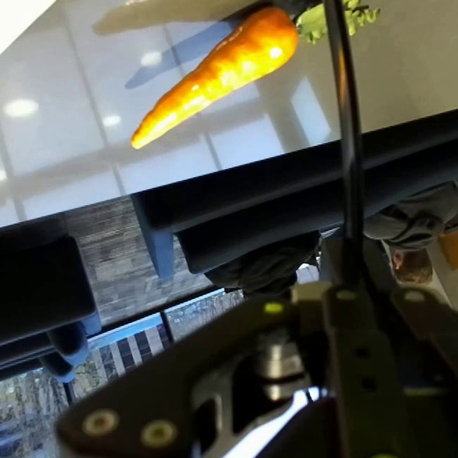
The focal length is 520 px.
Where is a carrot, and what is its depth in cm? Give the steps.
Pixel: (257, 47)
Edge pixels: (155, 139), (290, 19)
Size in the image = √((290 - 155)² + (139 - 19)²) = 181 px
True size ≈ 12.4 cm
Distance from the camera = focal length × true size / size in the image = 520 × 12.4 / 181 = 35.6 cm
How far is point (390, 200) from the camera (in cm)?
218.1
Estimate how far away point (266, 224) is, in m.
2.04
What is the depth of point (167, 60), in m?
0.38
